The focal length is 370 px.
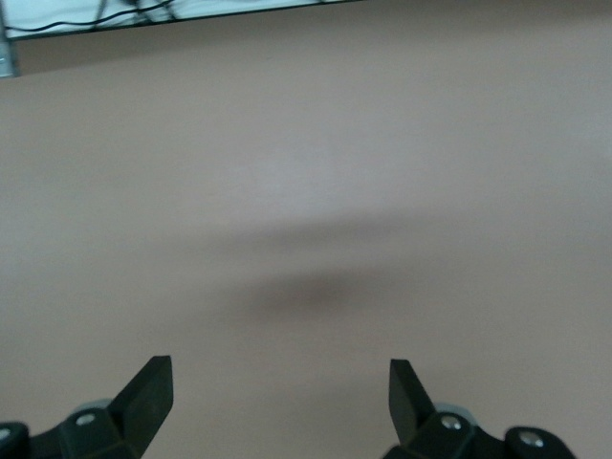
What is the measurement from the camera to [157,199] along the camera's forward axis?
1.611ft

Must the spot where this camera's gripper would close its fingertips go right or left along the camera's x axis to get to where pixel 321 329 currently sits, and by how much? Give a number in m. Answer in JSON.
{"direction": "right", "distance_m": 0.029}

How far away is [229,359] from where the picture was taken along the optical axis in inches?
20.04

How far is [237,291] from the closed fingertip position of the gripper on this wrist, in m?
0.348

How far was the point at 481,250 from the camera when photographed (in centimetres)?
49.3

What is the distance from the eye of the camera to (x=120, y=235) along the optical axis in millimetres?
496

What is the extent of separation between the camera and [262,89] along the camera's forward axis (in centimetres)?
47.8

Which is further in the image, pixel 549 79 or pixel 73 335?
pixel 73 335

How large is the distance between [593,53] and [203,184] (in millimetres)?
530

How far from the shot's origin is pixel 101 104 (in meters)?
0.481

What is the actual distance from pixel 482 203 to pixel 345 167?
18.7cm

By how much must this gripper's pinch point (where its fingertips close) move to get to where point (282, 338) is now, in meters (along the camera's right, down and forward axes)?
(-0.025, 0.088, 0.342)

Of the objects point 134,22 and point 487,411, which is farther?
point 487,411

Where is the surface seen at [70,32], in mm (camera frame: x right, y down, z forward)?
(-308, -257, 475)

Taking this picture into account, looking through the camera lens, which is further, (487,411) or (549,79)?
(487,411)

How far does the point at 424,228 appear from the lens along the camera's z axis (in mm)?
491

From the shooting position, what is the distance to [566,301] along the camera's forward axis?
49.8cm

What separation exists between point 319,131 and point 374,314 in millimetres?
254

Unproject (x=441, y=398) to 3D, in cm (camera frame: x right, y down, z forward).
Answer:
(18.5, 23.2, 51.1)

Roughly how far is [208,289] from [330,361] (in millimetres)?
193

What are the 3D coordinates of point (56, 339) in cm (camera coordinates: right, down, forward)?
(-35.0, 15.2, 51.0)

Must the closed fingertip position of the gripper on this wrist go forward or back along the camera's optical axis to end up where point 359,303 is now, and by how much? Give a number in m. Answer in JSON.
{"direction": "forward", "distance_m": 0.336}

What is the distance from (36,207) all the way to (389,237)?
47.6 cm

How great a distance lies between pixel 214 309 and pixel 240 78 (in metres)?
0.307

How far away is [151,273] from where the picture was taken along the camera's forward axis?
49.9 centimetres
